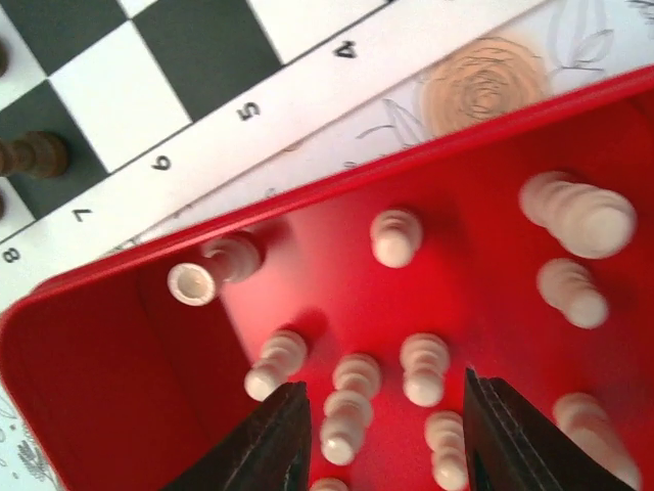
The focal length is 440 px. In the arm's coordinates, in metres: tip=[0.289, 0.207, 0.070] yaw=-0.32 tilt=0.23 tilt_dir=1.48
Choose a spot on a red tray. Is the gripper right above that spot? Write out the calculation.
Red tray: at (125, 362)
Going straight down, the gripper lands at: (407, 309)
Error right in the picture ~ -0.096 m
Error up in the picture ~ -0.014 m
Picture right, in the arm's axes = (cos(yaw), sin(yaw)) = (cos(-0.32), sin(-0.32)) = (0.949, -0.315)
Picture up, in the arm's axes = (-sin(yaw), cos(yaw)) = (0.315, 0.949)
Move = error right * picture right + error up * picture up = -0.096 * (0.949, -0.315) + (-0.014) * (0.315, 0.949) = (-0.096, 0.017) m
Goal = tip + move = (0.289, 0.207) + (-0.096, 0.017) = (0.193, 0.224) m
Distance to move = sqrt((-0.096)**2 + 0.017**2) = 0.097 m
Lined up (within 0.02 m)? 0.097 >= 0.02, so no
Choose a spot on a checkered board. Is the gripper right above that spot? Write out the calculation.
Checkered board: at (179, 87)
Going straight down, the gripper lands at: (407, 309)
Error right in the picture ~ -0.075 m
Error up in the picture ~ 0.076 m
Picture right, in the arm's axes = (cos(yaw), sin(yaw)) = (cos(-0.32), sin(-0.32)) = (0.949, -0.315)
Picture up, in the arm's axes = (-sin(yaw), cos(yaw)) = (0.315, 0.949)
Move = error right * picture right + error up * picture up = -0.075 * (0.949, -0.315) + 0.076 * (0.315, 0.949) = (-0.047, 0.096) m
Goal = tip + move = (0.289, 0.207) + (-0.047, 0.096) = (0.242, 0.303) m
Distance to move = sqrt((-0.047)**2 + 0.096**2) = 0.107 m
Lined up (within 0.02 m)? 0.107 >= 0.02, so no
